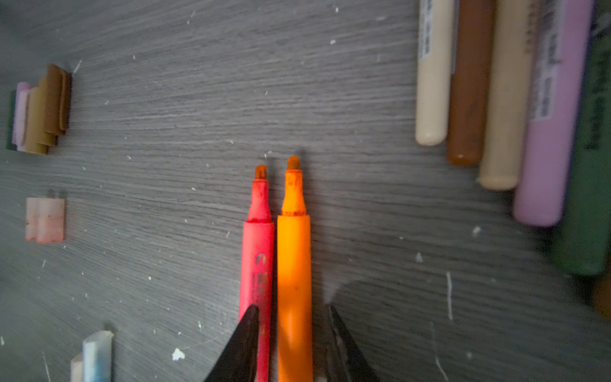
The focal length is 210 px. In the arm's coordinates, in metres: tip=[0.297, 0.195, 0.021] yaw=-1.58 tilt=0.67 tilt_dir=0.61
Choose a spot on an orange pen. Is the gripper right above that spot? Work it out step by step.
Orange pen: at (294, 258)
Where the gripper would land: (296, 314)
Error right in the image ≈ 0.001 m
Error up in the image ≈ 0.024 m
Image right, in the arm's axes = (cos(yaw), sin(yaw)) = (cos(-1.58), sin(-1.58)) = (-0.009, -1.000)
Image up, in the arm's axes = (-sin(yaw), cos(yaw)) = (1.000, -0.009)
Move = error right × image right + error up × image up = 0.001 × (-0.009, -1.000) + 0.024 × (1.000, -0.009) = (0.024, -0.001) m
Goal = tip + move = (0.297, 0.195) + (0.024, -0.001) = (0.321, 0.194) m
Distance to move = √(0.024² + (-0.001)²) = 0.024 m
Lined up (within 0.02 m)? 0.024 ≥ 0.02, so no
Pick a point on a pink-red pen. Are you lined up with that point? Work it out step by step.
Pink-red pen: at (258, 265)
Where the gripper would land: (296, 314)
Error right in the image ≈ -0.017 m
Error up in the image ≈ 0.019 m
Image right, in the arm's axes = (cos(yaw), sin(yaw)) = (cos(-1.58), sin(-1.58)) = (-0.009, -1.000)
Image up, in the arm's axes = (-sin(yaw), cos(yaw)) = (1.000, -0.009)
Move = error right × image right + error up × image up = -0.017 × (-0.009, -1.000) + 0.019 × (1.000, -0.009) = (0.019, 0.017) m
Goal = tip + move = (0.297, 0.195) + (0.019, 0.017) = (0.316, 0.212) m
Distance to move = √(0.019² + 0.017²) = 0.025 m
Lined up (within 0.02 m)? 0.025 ≥ 0.02, so no
